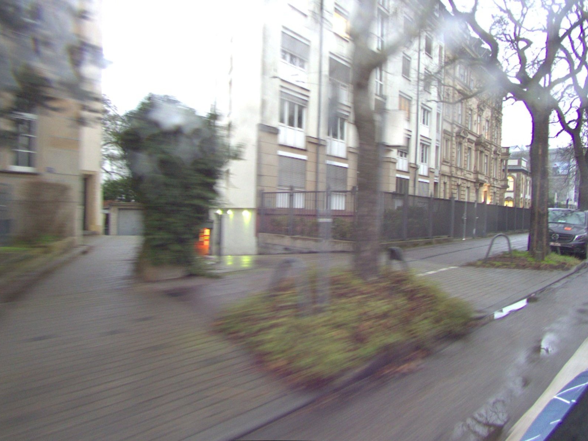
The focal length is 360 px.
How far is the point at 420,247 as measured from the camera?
1405cm

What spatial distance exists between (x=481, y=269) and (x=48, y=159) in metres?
12.3

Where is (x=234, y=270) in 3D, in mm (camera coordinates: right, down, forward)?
(-1286, 1026, 7759)

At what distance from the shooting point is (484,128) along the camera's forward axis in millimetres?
40332

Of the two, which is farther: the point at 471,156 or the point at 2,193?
the point at 471,156

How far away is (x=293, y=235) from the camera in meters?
14.7

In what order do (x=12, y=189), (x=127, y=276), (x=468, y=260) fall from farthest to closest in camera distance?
(x=468, y=260) > (x=12, y=189) > (x=127, y=276)

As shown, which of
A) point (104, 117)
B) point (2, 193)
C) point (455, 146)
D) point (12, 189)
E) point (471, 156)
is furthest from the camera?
point (471, 156)

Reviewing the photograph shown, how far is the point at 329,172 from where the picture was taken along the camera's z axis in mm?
4140

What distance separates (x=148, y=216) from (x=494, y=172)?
148 feet

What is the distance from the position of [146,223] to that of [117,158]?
1.14m

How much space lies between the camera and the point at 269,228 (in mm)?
16485

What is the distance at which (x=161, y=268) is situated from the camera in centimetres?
645

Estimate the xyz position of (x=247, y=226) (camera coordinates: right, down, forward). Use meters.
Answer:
(-2.38, 0.27, 18.48)

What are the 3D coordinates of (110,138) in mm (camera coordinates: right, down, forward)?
(-3260, -1394, 6284)

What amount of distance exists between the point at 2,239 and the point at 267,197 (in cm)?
1031

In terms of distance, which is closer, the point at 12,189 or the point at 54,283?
the point at 54,283

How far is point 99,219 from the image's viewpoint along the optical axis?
16.8 metres

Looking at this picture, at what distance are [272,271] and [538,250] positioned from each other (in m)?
8.76

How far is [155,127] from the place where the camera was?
5919mm

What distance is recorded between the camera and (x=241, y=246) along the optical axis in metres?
19.7

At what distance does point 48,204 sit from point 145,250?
4244 millimetres

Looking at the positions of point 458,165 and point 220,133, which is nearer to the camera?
point 220,133
